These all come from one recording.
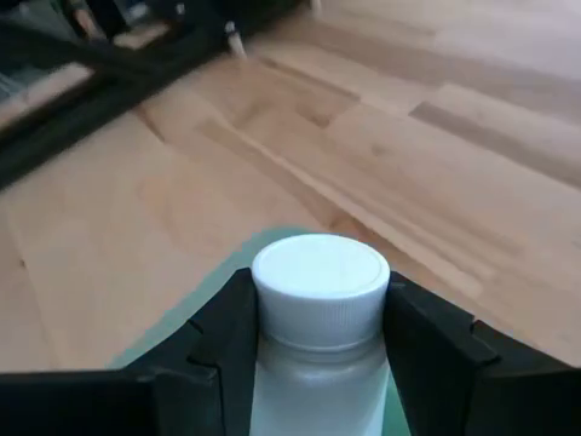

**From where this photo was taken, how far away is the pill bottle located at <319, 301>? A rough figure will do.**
3 inches

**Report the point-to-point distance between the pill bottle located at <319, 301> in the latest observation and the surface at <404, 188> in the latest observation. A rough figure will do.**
6 inches

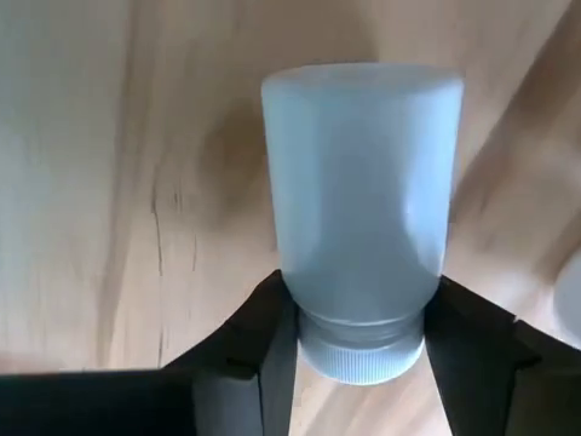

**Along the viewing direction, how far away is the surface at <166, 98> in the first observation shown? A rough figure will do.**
14 inches

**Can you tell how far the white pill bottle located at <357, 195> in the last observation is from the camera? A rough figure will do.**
3 inches

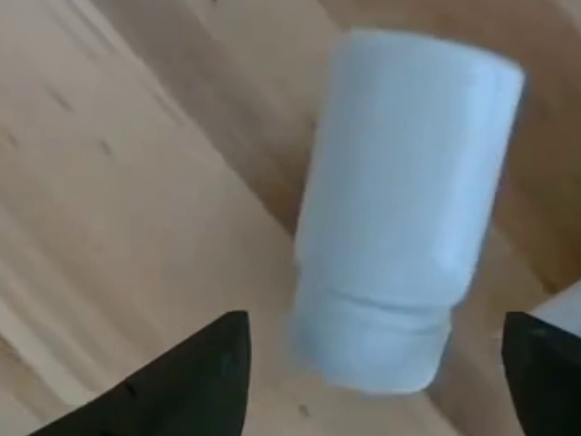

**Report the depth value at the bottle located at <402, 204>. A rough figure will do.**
4 inches

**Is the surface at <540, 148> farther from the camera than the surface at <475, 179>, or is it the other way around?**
the surface at <540, 148>

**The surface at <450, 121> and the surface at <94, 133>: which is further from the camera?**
the surface at <94, 133>

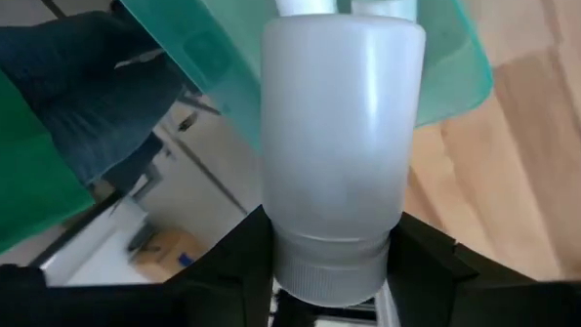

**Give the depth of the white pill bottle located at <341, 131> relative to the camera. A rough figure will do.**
3 inches

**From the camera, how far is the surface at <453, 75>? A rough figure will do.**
7 inches

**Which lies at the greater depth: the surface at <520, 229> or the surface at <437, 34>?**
the surface at <520, 229>

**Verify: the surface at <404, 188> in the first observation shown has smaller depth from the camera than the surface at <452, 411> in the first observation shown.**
no

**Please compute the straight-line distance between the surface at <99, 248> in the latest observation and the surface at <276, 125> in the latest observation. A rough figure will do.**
119 inches

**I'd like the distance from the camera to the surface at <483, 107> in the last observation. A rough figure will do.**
9 inches

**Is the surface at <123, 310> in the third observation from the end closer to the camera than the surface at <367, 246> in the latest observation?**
no

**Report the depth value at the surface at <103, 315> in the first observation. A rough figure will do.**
9 inches

